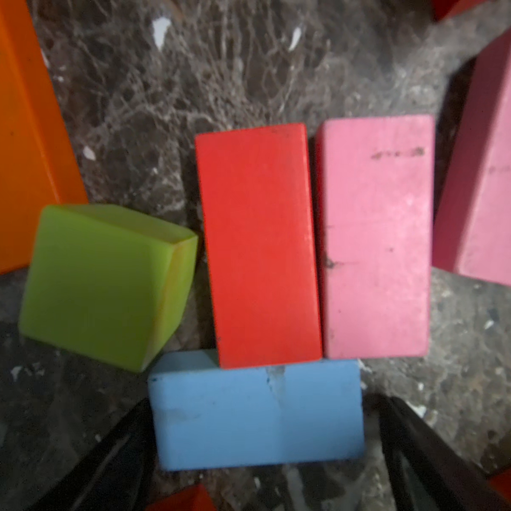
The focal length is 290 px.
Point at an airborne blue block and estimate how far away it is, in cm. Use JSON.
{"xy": [276, 414], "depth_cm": 8.3}
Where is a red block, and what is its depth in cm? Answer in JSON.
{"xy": [253, 164], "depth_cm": 7.5}
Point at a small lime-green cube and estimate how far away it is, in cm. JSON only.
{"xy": [108, 282], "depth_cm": 6.4}
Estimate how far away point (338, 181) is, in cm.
7.4
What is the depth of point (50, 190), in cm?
7.8
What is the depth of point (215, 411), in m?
0.084
